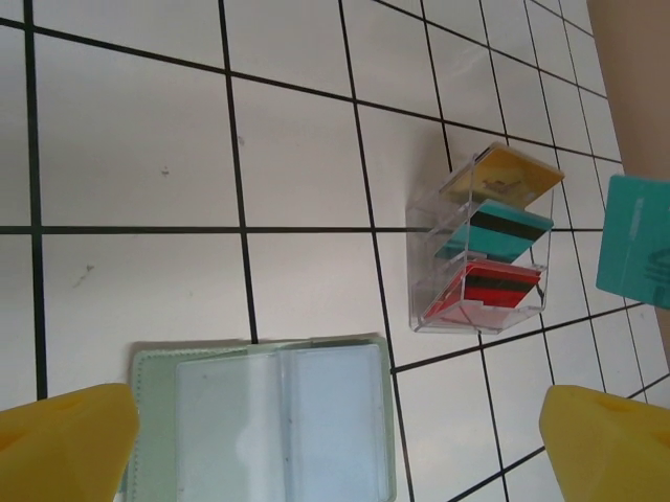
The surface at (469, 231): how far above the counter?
It's 1.9 in up.
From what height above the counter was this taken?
The camera is at 8.7 in.
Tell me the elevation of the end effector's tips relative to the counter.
I'd estimate 5.5 in.
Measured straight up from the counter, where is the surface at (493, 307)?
It's 1.5 in up.
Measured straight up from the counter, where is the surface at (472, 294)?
Its height is 1.5 in.
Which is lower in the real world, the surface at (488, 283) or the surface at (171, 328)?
It's the surface at (171, 328).
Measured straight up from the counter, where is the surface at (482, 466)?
It's 0.0 in up.
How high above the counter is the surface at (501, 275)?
Its height is 1.8 in.
